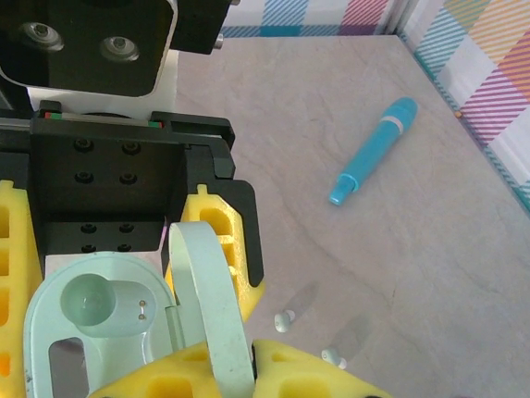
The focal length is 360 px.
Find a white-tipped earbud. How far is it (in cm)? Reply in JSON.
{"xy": [330, 352], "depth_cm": 38.7}
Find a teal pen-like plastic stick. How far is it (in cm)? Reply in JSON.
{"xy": [398, 118], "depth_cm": 53.7}
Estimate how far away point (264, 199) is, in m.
0.483
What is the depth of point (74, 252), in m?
0.161
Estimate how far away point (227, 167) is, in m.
0.138
